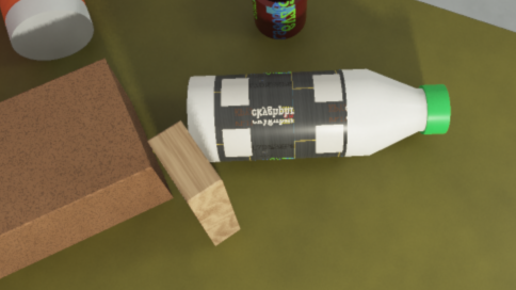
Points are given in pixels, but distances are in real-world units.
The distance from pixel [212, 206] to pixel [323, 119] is 3.3 inches.
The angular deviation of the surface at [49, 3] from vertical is 71 deg.
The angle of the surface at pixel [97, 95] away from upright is 90 deg.
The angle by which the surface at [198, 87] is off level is 22 deg.
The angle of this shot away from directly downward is 21 deg.
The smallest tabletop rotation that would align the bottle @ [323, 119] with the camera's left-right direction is 2 deg.
